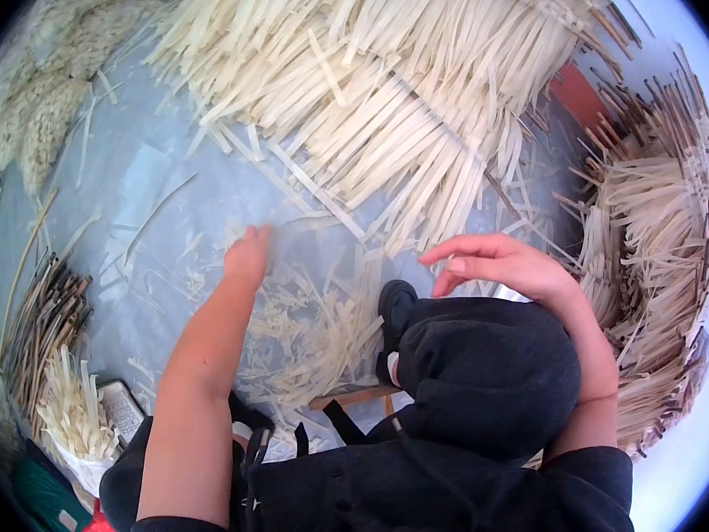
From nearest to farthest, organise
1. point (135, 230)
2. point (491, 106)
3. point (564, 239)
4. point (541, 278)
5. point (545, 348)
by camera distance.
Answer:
point (545, 348) < point (541, 278) < point (135, 230) < point (491, 106) < point (564, 239)

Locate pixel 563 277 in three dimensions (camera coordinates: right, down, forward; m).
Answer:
(0.215, 0.012, 0.220)

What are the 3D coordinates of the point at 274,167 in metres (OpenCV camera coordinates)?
(-0.169, -0.207, 0.528)

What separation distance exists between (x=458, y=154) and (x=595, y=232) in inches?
18.35

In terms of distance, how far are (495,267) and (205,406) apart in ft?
1.045

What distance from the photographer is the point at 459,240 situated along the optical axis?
26.7 centimetres

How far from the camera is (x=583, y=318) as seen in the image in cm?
20.7

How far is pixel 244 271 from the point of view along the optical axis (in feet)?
1.363

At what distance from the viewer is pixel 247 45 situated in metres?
0.390

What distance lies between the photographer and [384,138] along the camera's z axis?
0.514 meters

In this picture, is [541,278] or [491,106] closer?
[541,278]

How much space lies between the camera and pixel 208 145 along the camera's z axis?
19.25 inches

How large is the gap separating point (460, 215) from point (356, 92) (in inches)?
14.07

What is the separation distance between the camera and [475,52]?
0.437 metres

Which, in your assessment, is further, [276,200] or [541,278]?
[276,200]

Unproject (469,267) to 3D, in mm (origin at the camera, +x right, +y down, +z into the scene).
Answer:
(109, 2, 241)

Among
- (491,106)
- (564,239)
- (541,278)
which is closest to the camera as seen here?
(541,278)

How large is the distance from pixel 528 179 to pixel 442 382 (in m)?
0.718

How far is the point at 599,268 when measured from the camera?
0.539 metres

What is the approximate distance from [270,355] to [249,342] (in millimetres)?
56

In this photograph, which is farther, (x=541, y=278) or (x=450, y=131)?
(x=450, y=131)

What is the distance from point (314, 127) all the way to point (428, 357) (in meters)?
0.475

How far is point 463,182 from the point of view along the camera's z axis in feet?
1.825
